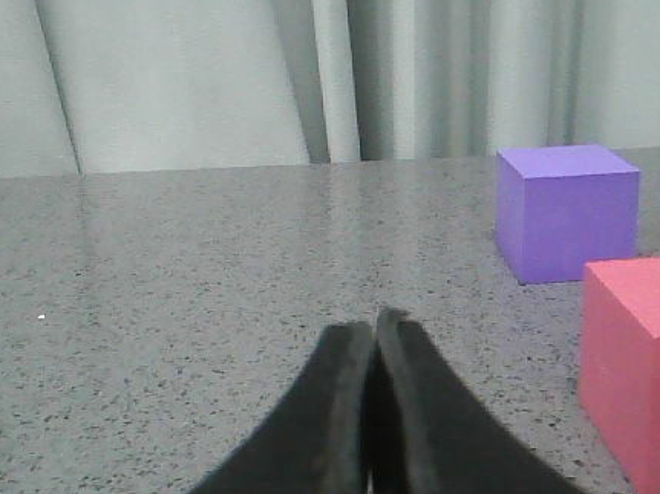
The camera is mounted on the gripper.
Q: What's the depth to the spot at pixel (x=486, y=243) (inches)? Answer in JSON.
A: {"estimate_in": 17.9}
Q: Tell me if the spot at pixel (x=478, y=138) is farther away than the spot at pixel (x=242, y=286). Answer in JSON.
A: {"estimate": true}
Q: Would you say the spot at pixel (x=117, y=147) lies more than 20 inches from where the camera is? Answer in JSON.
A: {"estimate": true}
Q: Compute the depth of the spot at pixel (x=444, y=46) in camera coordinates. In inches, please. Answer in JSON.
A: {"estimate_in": 25.2}
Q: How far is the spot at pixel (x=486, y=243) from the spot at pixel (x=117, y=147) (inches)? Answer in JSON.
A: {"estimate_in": 14.1}
